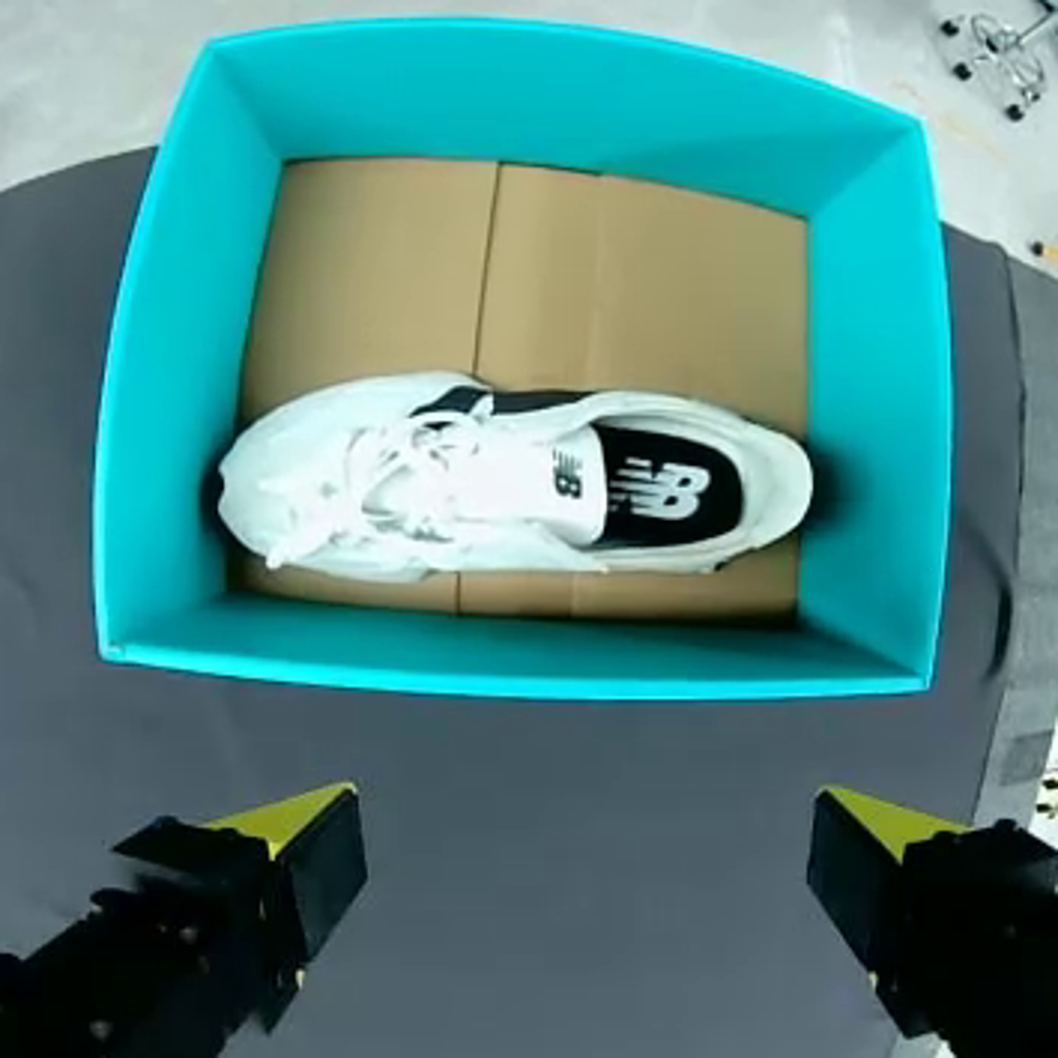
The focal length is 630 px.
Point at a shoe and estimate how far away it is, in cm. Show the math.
Pixel: (396, 476)
Edges: (515, 393), (515, 569)
Span in the image = 569 - 393 = 176 px
Actual span ≈ 7.9 cm
Depth = focal length · actual span / span in the image = 630 · 7.9 / 176 = 28.3 cm
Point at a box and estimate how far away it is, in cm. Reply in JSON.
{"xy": [575, 100], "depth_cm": 26.3}
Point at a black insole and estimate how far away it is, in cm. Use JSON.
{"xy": [673, 488], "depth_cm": 31.8}
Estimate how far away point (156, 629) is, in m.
0.231
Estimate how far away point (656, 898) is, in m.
0.401
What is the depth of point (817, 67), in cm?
113.2
